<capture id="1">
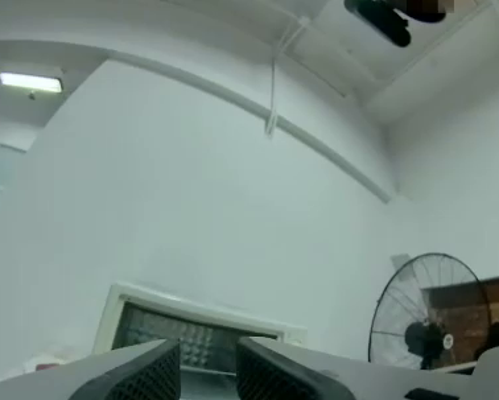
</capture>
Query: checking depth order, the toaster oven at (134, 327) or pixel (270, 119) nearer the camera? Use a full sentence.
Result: Looking at the toaster oven at (134, 327) and pixel (270, 119), what sits nearer the lens is the toaster oven at (134, 327).
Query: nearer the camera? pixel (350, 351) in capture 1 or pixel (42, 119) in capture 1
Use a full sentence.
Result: Between pixel (350, 351) in capture 1 and pixel (42, 119) in capture 1, the one closer to the camera is pixel (350, 351) in capture 1.
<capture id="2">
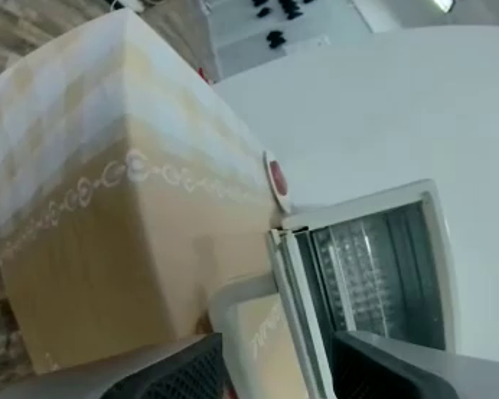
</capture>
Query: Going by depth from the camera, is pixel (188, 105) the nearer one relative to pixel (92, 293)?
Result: Nope.
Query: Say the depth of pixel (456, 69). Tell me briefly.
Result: From the lens, pixel (456, 69) is about 21.0 in away.
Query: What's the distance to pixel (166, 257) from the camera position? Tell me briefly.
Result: The camera depth at pixel (166, 257) is 4.7 in.
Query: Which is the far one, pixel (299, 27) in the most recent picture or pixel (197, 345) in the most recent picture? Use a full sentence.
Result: Seen from the camera, of pixel (299, 27) in the most recent picture and pixel (197, 345) in the most recent picture the further one is pixel (299, 27) in the most recent picture.
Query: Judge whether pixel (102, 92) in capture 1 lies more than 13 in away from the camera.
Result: Yep.
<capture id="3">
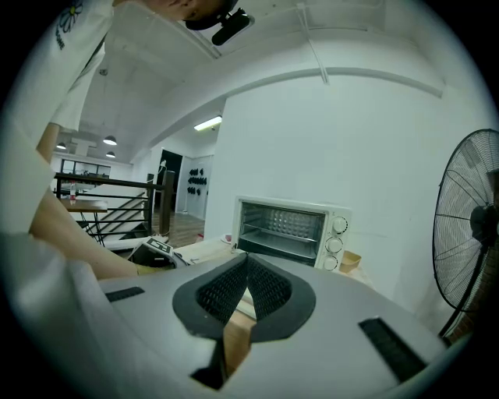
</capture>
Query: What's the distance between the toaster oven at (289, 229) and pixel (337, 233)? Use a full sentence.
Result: In the real scene, the toaster oven at (289, 229) and pixel (337, 233) are separated by 12.4 in, point to point.
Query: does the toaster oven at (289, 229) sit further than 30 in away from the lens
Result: Nope.
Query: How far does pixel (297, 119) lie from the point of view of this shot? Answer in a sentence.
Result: The distance from the camera to pixel (297, 119) comes out to 28.5 in.
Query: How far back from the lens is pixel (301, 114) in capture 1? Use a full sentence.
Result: The picture puts pixel (301, 114) in capture 1 at a depth of 54.5 in.
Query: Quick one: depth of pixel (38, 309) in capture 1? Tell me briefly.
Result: Pixel (38, 309) in capture 1 is at a depth of 13.5 in.
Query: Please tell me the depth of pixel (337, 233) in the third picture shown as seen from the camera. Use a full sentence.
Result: The z-distance from the camera to pixel (337, 233) in the third picture shown is 11.9 in.
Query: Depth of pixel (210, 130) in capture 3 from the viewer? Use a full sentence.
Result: From the lens, pixel (210, 130) in capture 3 is about 136.6 in away.
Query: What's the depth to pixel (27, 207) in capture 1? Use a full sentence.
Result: Pixel (27, 207) in capture 1 appears at a camera distance of 17.5 in.
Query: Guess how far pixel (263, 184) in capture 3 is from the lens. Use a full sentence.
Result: The camera sees pixel (263, 184) in capture 3 at a depth of 32.4 in.
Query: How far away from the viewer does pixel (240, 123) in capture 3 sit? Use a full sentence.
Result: Relative to the camera, pixel (240, 123) in capture 3 sits at a depth of 38.1 in.
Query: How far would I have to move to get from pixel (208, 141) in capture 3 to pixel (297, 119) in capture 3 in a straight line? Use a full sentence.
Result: A straight line from pixel (208, 141) in capture 3 to pixel (297, 119) in capture 3 would be 142.0 in long.
